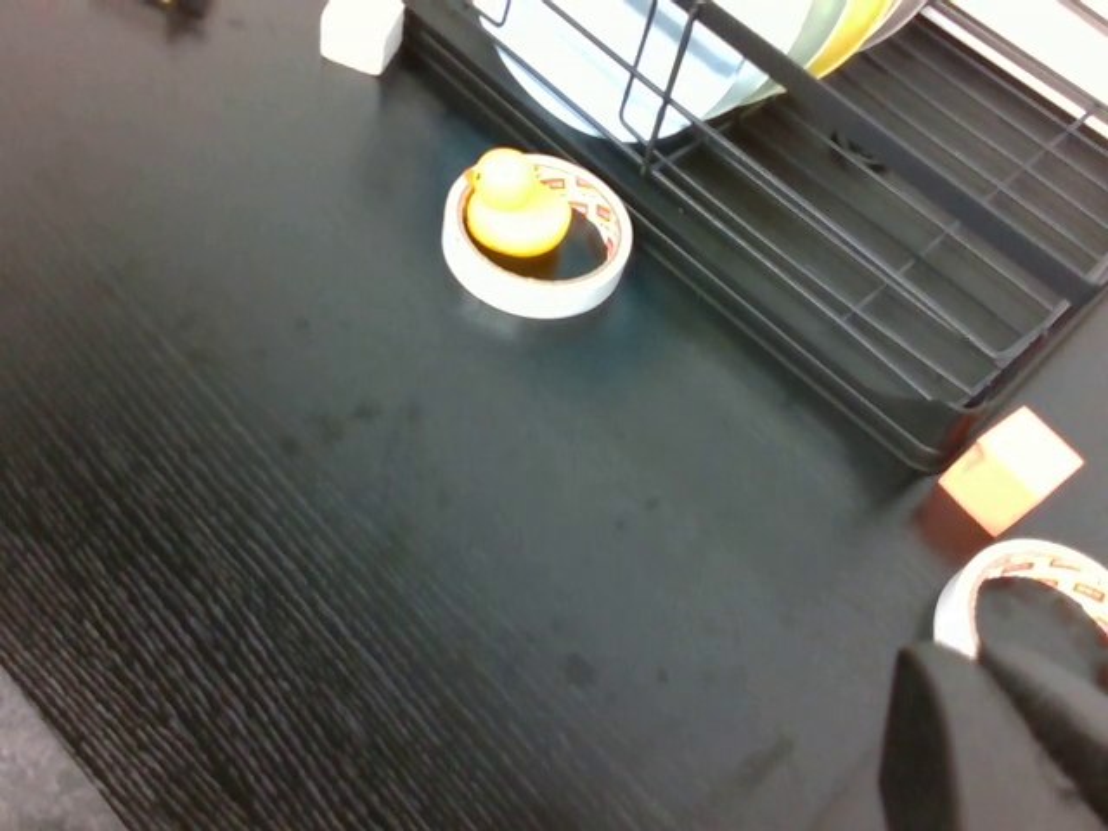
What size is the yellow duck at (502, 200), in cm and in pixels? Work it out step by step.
Real size: about 5.5 cm
Opposite edges: (471, 169), (552, 250)
Size in pixels = sqrt((552 - 471)^2 + (250 - 169)^2) = 115 px
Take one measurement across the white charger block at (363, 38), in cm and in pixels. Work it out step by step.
Real size: about 4.2 cm
Opposite edges: (321, 38), (400, 38)
Size in pixels = 400 - 321 = 79 px
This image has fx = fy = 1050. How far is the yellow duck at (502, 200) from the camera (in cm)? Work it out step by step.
Depth = focal length * real size / size in pixels = 1050 * 5.5 / 115 = 50.2 cm
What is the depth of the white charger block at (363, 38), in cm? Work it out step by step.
Depth = focal length * real size / size in pixels = 1050 * 4.2 / 79 = 55.8 cm
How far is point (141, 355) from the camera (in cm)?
44.9
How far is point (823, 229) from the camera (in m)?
0.55
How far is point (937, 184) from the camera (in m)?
0.42
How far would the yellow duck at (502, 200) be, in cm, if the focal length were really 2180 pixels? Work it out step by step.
Depth = focal length * real size / size in pixels = 2180 * 5.5 / 115 = 104.3 cm
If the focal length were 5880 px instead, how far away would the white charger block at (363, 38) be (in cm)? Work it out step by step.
Depth = focal length * real size / size in pixels = 5880 * 4.2 / 79 = 312.6 cm
